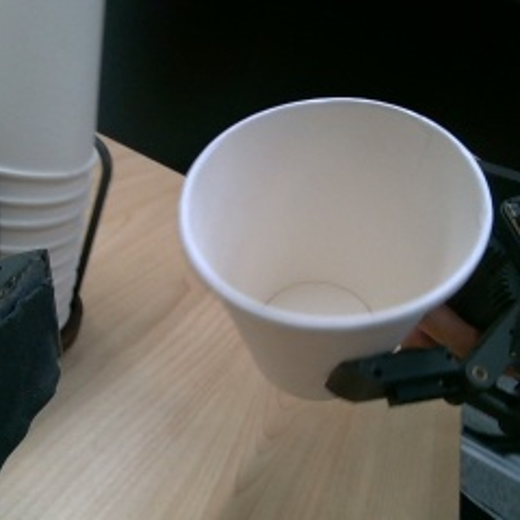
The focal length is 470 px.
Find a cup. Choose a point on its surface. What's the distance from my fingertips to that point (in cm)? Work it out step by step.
Where the fingertips would meet: pixel (278, 286), depth ≈ 11.2 cm
Cup: pixel (334, 250), depth ≈ 19.2 cm
Forward = object depth - fingertip depth = 19.2 - 11.2 = 8.0 cm
Right of the fingertips ≈ 3.0 cm
Down from the fingertips ≈ -1.0 cm
Straight-line distance = √(forward² + right² + down²) = √(8.0² + 3.0² + (-1.0)²) = 8.6 cm
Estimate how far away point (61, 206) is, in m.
0.244
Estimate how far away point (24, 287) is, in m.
0.082
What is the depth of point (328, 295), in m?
0.199
